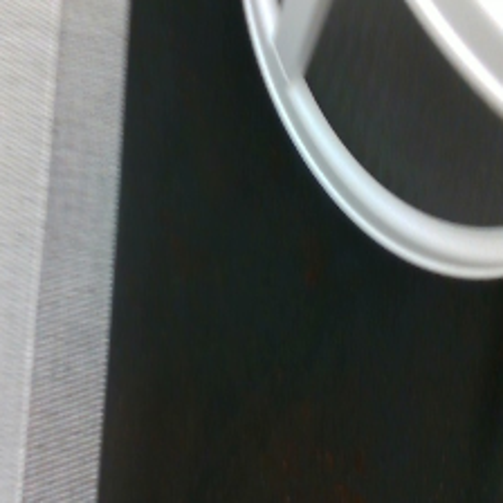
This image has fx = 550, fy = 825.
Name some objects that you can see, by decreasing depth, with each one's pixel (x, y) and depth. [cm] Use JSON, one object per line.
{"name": "white plastic ring", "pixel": [432, 243], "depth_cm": 34.8}
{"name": "white fabric cloth", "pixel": [61, 61], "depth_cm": 34.3}

